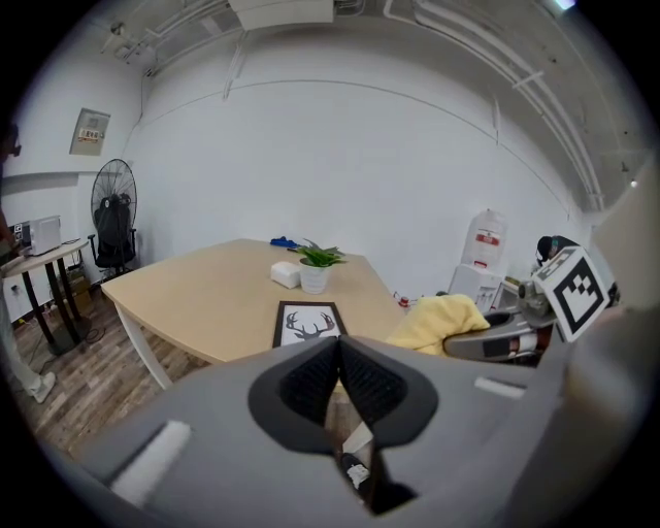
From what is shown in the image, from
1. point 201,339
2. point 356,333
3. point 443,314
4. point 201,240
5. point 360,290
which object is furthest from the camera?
point 201,240

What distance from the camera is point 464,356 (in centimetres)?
13.5

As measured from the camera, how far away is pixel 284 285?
0.492 metres

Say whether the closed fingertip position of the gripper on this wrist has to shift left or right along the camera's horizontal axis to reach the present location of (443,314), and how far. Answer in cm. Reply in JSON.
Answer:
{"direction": "right", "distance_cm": 12.9}

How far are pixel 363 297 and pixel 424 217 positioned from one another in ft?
3.135

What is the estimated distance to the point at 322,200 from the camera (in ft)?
3.502

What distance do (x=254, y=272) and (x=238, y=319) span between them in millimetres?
283

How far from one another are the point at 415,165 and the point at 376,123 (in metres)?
0.427

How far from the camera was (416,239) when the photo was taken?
1.123 meters

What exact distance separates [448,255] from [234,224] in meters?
1.805

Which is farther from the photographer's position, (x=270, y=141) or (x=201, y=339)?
(x=270, y=141)

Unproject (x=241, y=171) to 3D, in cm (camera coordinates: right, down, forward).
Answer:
(-70.4, -71.9, 101.1)

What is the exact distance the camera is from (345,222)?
110.5cm

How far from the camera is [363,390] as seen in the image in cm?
7.7

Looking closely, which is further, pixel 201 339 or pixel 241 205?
pixel 241 205

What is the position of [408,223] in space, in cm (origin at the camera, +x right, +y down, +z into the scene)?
(58.4, -30.6, 109.1)

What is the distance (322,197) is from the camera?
3.483 feet

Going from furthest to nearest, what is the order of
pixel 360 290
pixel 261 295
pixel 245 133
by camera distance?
1. pixel 245 133
2. pixel 360 290
3. pixel 261 295

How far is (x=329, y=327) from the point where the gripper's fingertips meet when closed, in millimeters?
237

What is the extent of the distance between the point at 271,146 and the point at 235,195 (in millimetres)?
470

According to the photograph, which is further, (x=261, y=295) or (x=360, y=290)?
(x=360, y=290)

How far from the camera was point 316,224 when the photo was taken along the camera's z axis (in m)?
1.116

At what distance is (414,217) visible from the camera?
107.6 centimetres

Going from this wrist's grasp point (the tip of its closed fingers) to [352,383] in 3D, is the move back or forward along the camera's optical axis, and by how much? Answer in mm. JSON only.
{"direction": "back", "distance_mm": 22}

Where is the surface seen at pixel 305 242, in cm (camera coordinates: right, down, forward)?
(-19.8, -15.6, 115.7)

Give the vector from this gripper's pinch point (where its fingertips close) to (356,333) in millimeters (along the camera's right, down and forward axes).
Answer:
(47, 106, 222)

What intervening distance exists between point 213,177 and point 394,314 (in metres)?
1.577
